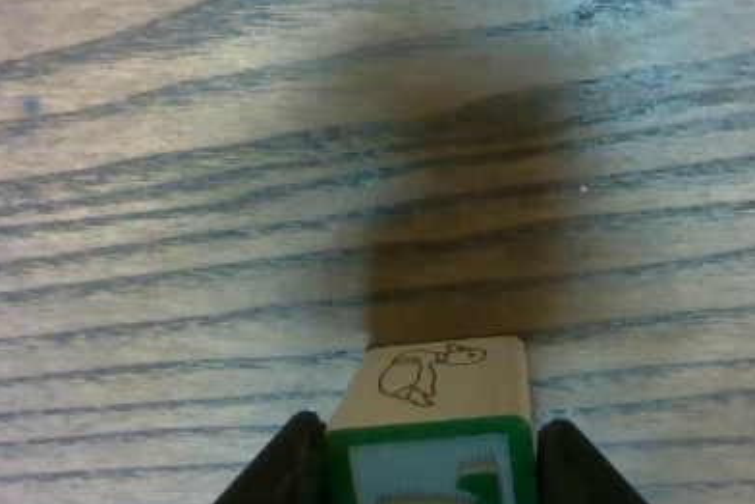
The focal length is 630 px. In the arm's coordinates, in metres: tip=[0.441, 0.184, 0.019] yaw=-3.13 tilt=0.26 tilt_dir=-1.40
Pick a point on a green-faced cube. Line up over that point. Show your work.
Green-faced cube: pixel (431, 472)
Where the gripper would land: (448, 449)
Error right in the picture ≈ -0.002 m
Error up in the picture ≈ 0.002 m
Picture right, in the arm's axes = (cos(yaw), sin(yaw)) = (cos(-3.13), sin(-3.13)) = (-1.000, -0.012)
Picture up, in the arm's axes = (-sin(yaw), cos(yaw)) = (0.012, -1.000)
Move = error right × picture right + error up × picture up = -0.002 × (-1.000, -0.012) + 0.002 × (0.012, -1.000) = (0.002, -0.002) m
Goal = tip + move = (0.441, 0.184) + (0.002, -0.002) = (0.443, 0.182) m
Distance to move = √(0.002² + (-0.002)²) = 0.003 m
Lined up before moving (within 0.02 m)? 0.003 < 0.02, so yes
